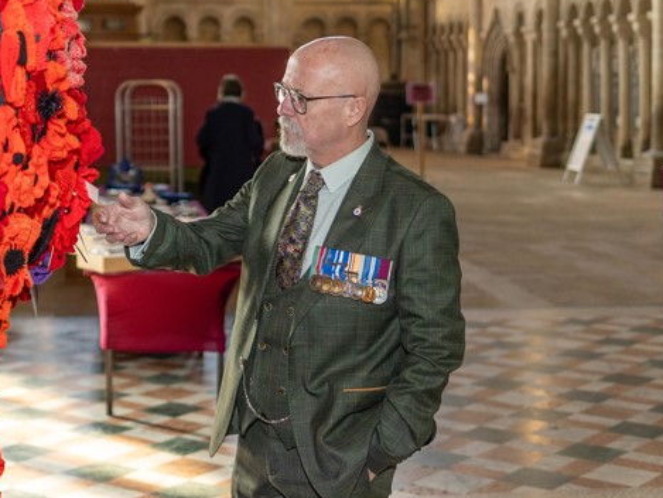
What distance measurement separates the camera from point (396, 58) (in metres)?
31.2

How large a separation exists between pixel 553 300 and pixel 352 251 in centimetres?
650

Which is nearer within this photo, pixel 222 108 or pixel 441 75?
pixel 222 108

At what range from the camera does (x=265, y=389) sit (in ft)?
8.27

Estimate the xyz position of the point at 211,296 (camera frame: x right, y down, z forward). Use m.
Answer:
(-0.54, 0.21, 5.67)

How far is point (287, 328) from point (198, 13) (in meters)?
28.3

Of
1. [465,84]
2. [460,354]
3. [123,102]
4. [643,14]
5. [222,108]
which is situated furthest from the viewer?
[465,84]

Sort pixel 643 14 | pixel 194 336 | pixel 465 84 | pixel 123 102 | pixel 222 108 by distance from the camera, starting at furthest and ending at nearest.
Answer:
1. pixel 465 84
2. pixel 643 14
3. pixel 123 102
4. pixel 222 108
5. pixel 194 336

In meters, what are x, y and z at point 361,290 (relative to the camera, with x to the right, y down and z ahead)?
(0.06, 0.08, 2.44)

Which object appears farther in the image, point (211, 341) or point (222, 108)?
point (222, 108)

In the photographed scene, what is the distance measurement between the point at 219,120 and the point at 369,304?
6934 millimetres

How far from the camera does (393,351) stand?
2.52 meters

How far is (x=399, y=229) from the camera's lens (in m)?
2.44

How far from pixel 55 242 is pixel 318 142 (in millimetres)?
688

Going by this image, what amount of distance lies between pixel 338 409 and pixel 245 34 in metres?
28.7

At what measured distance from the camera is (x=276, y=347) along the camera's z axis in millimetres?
2504

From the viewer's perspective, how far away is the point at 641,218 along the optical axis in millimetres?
13971

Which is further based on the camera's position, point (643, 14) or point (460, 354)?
point (643, 14)

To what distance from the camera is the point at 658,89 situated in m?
17.6

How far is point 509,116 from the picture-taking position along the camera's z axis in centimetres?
2569

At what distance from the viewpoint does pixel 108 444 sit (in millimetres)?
5240

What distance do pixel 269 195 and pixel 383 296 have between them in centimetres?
40

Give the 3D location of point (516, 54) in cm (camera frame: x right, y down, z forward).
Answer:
(360, -378, 2474)
